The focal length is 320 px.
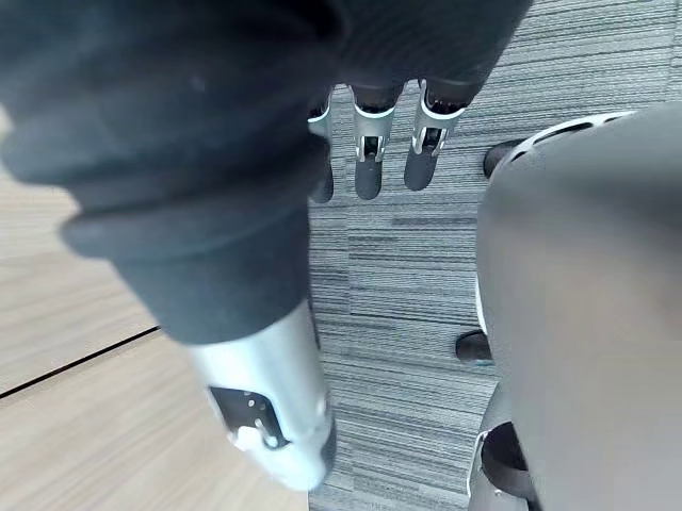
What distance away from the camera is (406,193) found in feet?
1.980

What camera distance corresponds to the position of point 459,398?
653 millimetres

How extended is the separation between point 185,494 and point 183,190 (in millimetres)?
566

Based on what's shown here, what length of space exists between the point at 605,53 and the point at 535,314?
57.7 cm

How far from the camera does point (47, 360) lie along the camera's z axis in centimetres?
30.3

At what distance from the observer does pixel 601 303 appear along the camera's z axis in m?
0.098

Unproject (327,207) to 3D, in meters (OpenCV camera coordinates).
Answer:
(-0.007, -0.126, 0.662)

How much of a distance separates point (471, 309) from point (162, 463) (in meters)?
0.550

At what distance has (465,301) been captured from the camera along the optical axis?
0.609 m

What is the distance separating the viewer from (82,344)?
0.326 meters

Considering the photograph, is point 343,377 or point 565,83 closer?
point 565,83

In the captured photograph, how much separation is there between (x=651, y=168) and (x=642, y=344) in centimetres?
5.5

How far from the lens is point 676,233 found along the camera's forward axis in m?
0.086

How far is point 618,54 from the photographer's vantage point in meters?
0.456

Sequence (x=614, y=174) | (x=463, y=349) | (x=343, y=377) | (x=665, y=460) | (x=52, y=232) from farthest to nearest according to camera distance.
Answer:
(x=343, y=377) > (x=463, y=349) > (x=52, y=232) > (x=614, y=174) > (x=665, y=460)

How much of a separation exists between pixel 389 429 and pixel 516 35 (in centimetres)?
77.3

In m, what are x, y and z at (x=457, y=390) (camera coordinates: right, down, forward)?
(0.255, 0.246, 0.650)

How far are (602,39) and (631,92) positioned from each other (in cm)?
8.7

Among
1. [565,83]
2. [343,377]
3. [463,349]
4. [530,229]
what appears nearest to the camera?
[530,229]

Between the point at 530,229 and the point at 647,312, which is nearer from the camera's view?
the point at 647,312

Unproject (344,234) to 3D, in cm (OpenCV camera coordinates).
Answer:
(2.8, -6.9, 66.3)

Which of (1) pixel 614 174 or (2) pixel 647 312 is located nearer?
(2) pixel 647 312

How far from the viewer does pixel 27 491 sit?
0.977 ft
